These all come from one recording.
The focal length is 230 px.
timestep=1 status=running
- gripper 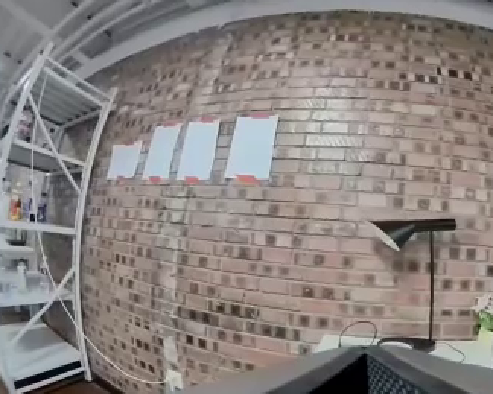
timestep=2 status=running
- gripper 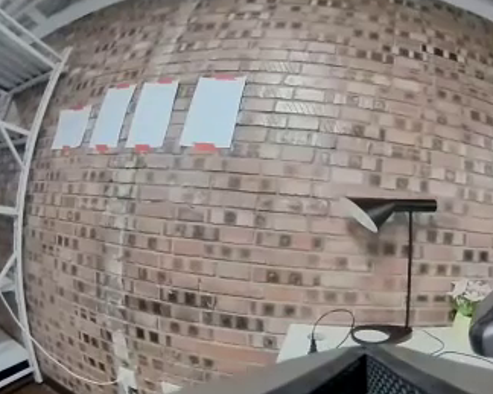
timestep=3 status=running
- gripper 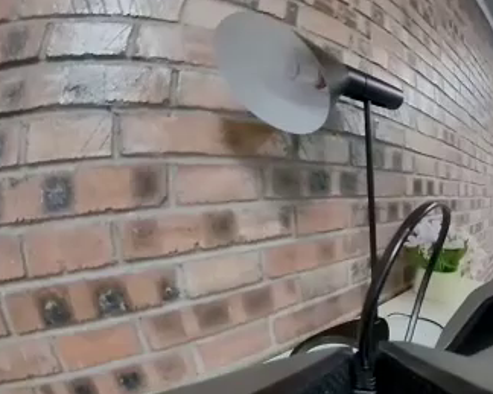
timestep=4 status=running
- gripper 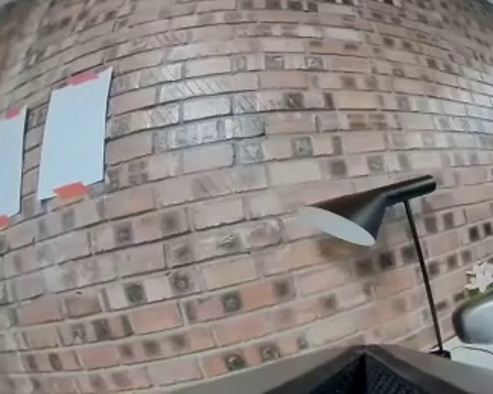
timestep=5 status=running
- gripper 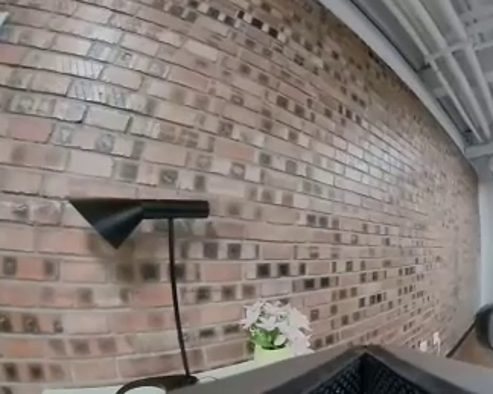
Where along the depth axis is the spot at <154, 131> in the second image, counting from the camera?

101 cm

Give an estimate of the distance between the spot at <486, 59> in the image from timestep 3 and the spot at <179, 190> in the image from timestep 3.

164 cm

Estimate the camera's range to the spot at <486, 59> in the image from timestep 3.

75 cm

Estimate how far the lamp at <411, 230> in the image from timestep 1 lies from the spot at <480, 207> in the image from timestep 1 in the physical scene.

34 cm

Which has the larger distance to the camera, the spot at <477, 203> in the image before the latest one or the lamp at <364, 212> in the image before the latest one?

The spot at <477, 203> in the image before the latest one

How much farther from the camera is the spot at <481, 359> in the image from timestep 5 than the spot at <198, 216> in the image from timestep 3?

66 cm

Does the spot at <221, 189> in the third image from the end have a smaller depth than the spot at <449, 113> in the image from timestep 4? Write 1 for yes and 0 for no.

1

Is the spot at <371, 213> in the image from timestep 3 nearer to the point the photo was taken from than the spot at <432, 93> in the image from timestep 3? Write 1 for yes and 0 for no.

1

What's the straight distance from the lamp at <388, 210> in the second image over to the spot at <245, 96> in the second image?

68 cm

